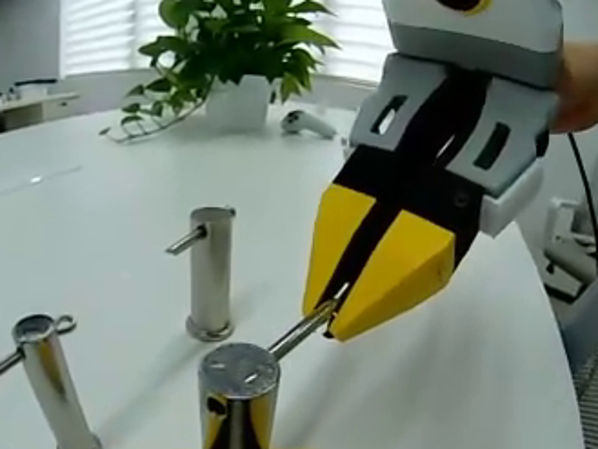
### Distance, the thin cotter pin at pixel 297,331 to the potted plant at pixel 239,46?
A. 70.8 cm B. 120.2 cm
A

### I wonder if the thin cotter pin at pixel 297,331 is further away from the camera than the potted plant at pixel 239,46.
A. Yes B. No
B

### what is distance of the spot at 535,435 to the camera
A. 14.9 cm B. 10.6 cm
A

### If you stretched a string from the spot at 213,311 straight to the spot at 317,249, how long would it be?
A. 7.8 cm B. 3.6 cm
A

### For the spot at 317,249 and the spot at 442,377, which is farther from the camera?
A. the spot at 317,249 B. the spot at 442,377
B

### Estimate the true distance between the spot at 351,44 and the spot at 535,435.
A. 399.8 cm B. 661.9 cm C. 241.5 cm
C

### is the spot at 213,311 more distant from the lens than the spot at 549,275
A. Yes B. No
B

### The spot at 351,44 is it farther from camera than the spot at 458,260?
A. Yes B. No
A

